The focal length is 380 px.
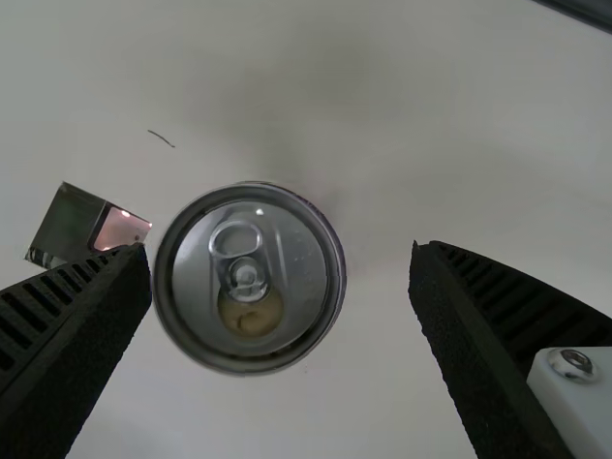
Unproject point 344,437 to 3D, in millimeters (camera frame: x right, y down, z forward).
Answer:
(26, 140, 254)

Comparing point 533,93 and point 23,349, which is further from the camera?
point 533,93

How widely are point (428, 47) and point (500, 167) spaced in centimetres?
9.6

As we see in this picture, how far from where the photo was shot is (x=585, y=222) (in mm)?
257

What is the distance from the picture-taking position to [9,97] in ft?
0.864

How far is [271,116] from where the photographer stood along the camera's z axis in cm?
26.1

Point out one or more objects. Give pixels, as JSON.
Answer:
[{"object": "silver-topped cylindrical purple can", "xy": [250, 278]}]

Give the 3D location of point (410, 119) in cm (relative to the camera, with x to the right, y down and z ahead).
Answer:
(7.1, -7.5, 26.0)

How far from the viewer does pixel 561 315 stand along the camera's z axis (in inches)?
3.06

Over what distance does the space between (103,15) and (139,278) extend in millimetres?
245

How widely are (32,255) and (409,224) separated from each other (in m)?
0.259

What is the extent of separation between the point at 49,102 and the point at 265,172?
0.159 meters

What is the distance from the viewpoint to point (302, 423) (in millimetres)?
255

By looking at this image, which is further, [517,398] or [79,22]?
[79,22]

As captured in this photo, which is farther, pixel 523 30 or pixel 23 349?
pixel 523 30

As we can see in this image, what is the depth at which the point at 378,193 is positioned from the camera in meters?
0.259

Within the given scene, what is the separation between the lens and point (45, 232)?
0.260 meters

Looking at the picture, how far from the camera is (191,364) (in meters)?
0.257
